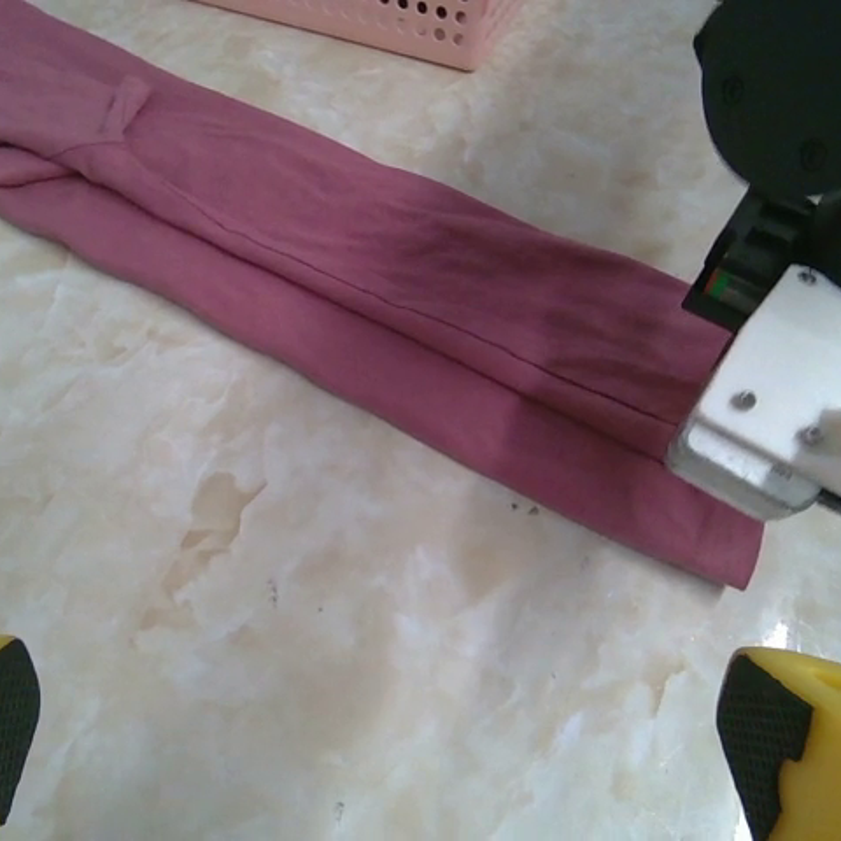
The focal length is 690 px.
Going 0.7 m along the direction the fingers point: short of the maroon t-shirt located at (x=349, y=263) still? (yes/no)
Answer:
no
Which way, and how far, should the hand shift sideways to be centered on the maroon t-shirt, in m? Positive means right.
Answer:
-0.015
